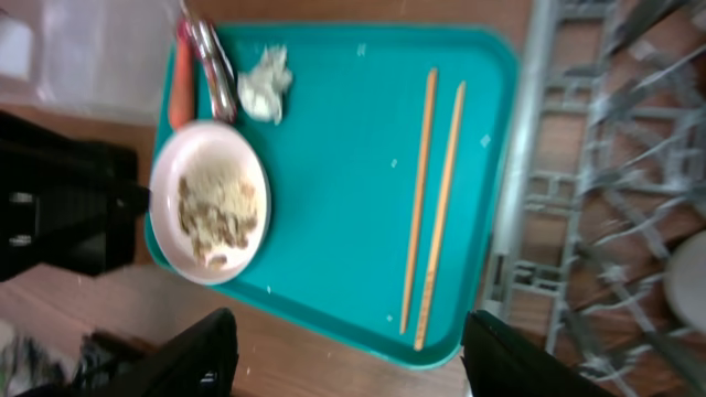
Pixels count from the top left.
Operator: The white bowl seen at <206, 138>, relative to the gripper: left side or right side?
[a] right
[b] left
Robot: [b]
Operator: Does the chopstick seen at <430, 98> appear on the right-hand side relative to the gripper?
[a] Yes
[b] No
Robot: [a]
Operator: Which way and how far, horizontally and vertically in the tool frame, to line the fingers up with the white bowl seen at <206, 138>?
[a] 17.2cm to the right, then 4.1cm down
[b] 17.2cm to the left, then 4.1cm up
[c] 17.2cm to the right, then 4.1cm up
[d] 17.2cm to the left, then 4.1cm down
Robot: [d]
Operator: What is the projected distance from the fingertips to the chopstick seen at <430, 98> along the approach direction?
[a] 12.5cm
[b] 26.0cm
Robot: [b]
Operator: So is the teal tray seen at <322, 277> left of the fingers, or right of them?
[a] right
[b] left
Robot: [b]
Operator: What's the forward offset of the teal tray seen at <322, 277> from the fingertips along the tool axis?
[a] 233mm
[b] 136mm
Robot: [a]
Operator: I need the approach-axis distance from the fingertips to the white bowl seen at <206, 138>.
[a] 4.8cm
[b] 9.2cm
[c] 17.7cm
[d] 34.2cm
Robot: [d]
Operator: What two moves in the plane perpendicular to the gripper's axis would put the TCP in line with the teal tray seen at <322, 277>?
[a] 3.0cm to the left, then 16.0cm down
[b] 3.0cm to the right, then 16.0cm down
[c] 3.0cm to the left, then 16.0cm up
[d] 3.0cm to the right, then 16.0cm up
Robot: [a]
